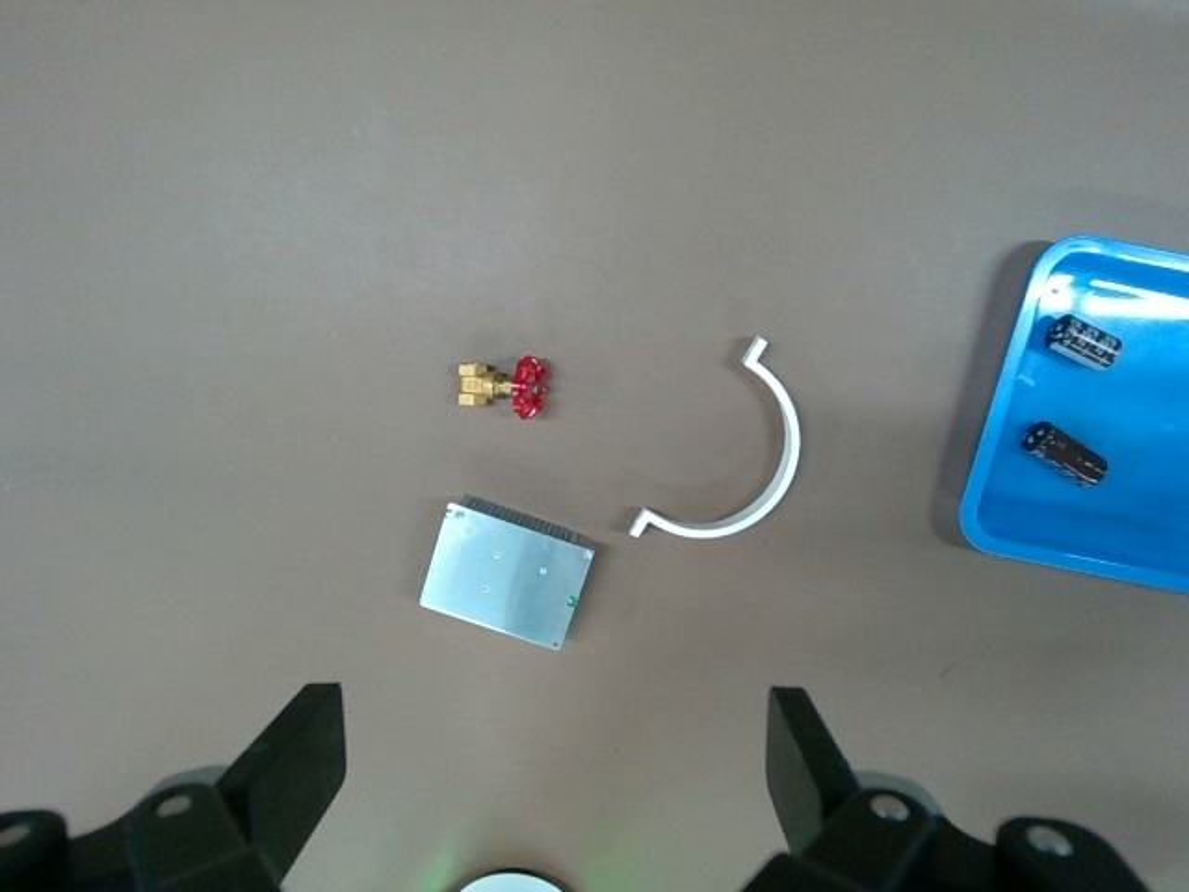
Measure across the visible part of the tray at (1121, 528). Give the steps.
Actual size ≈ 26.5 cm
Edges: (1070, 569), (1136, 245)
Apparent size = √((1136 - 1070)² + (569 - 245)²) = 331 px
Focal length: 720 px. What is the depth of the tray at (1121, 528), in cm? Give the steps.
Distance from the camera = focal length × actual size / apparent size = 720 × 26.5 / 331 = 57.6 cm
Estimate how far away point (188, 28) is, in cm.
58.1
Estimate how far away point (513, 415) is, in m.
0.63
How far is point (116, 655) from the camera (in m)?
0.69
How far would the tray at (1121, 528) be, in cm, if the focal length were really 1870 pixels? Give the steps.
Distance from the camera = focal length × actual size / apparent size = 1870 × 26.5 / 331 = 149.7 cm
